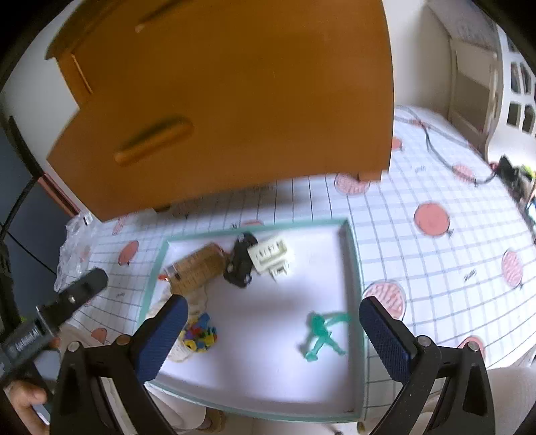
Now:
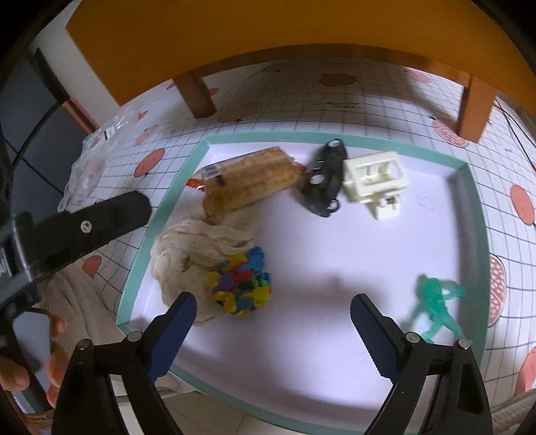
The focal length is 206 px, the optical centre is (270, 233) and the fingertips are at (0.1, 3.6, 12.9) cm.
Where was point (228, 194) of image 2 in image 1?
[183, 284]
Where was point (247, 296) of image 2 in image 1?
[201, 340]
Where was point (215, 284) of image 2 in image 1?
[184, 337]
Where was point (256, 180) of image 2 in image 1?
[198, 272]
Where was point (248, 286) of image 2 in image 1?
[202, 335]
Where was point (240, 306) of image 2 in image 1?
[198, 346]
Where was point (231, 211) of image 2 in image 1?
[187, 293]
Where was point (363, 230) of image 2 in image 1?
[268, 291]
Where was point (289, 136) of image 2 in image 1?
[218, 233]
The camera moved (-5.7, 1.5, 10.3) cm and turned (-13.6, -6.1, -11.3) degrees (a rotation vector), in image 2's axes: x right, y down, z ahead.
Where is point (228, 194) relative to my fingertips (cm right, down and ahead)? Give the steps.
Same point in image 1: (183, 284)
Lens distortion: too large to triangulate
Depth by eye ≈ 15.6 cm
Right of the camera = (x − centre x) × depth / focal length = (228 − 270) × 15.6 / 206 = -3.2 cm
Down from the camera = (y − centre y) × depth / focal length = (194 − 233) × 15.6 / 206 = -3.0 cm
Offset = (right, down, depth) − fingertips = (-3.2, -3.0, 15.6) − (0.1, 3.6, 12.9) = (-3.3, -6.6, 2.7) cm
Would the fingertips close on that exact spot? no
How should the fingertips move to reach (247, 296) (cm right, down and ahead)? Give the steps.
Same point in image 1: (201, 340)
Lens distortion: too large to triangulate
Depth by eye ≈ 12.2 cm
Right of the camera ≈ -1.5 cm
Down from the camera ≈ 3.9 cm
Offset = (right, down, depth) − fingertips = (-1.5, 3.9, 12.2) − (0.1, 3.6, 12.9) = (-1.6, 0.3, -0.7) cm
Would the fingertips close on that exact spot? yes
